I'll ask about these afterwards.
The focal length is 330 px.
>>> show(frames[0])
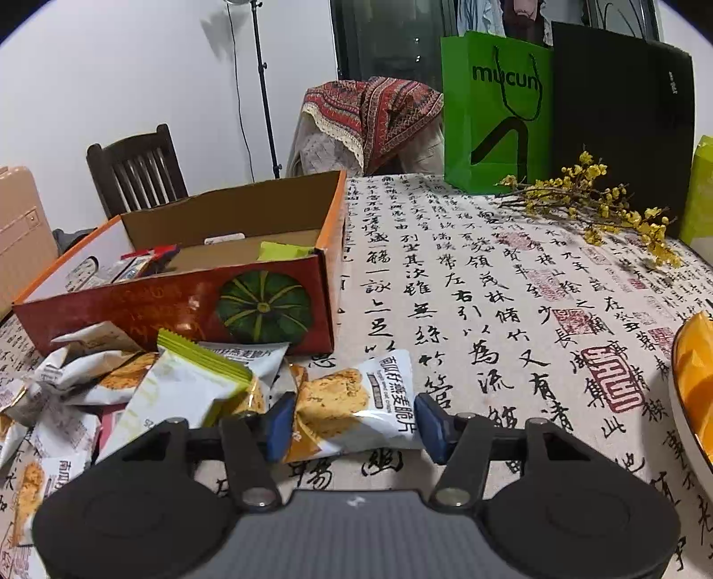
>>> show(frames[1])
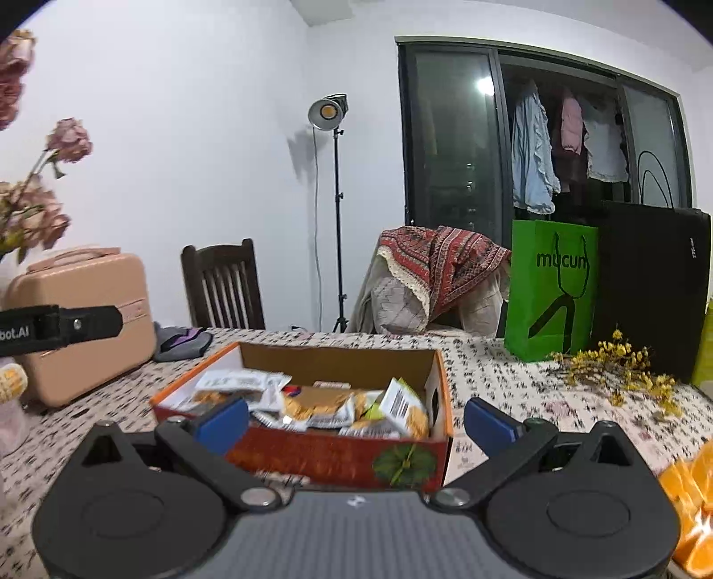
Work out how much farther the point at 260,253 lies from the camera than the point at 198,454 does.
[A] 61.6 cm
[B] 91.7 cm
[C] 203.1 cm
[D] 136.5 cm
[D]
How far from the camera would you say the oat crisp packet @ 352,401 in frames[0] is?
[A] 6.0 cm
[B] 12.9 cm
[B]
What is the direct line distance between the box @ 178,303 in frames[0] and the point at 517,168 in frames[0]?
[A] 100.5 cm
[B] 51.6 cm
[B]
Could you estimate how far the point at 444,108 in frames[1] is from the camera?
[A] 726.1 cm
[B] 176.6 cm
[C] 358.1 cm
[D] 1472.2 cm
[B]
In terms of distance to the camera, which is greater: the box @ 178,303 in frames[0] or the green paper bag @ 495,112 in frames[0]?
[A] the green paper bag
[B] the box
[A]
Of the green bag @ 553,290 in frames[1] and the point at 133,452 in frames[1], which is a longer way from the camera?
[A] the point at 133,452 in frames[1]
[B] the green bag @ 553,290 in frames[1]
[B]
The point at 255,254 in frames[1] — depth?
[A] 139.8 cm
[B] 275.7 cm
[A]
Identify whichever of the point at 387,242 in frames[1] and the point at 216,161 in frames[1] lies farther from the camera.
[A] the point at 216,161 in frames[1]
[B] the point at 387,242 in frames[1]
[B]
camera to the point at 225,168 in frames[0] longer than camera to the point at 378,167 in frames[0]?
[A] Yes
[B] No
[A]
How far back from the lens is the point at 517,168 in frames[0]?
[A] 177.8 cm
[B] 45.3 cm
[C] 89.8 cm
[B]
